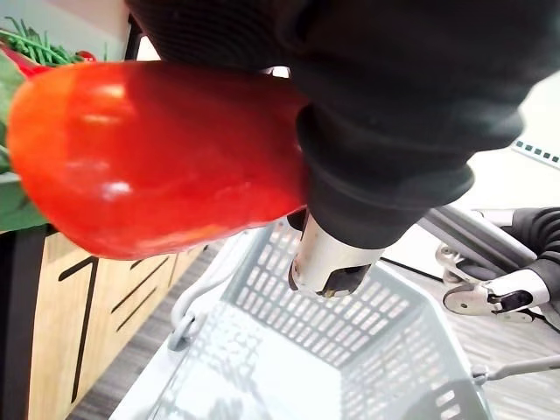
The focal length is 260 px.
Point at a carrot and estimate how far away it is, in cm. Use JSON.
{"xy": [150, 157], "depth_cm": 6.6}
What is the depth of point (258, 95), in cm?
7.3
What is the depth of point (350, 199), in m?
0.068
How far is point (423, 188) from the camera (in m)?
0.061
